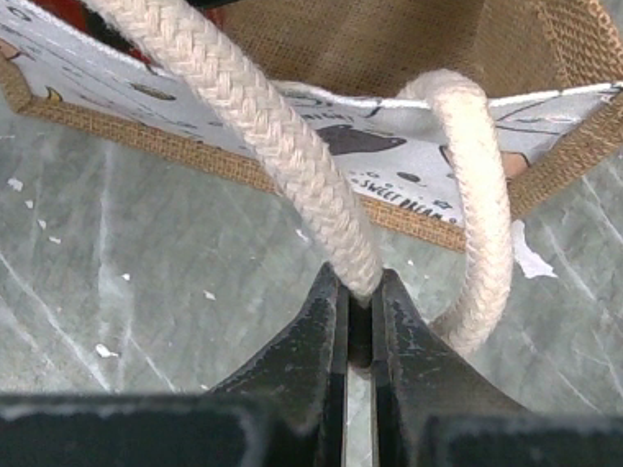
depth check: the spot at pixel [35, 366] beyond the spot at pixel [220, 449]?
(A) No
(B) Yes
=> B
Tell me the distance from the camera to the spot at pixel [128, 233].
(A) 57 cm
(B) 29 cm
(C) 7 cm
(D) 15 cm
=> B
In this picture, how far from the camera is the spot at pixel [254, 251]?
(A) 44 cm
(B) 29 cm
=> B
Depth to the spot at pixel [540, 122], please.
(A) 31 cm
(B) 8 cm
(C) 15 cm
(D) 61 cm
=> C
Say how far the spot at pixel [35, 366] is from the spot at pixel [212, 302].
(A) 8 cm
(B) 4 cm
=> A
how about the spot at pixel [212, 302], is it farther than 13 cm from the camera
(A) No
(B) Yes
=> B
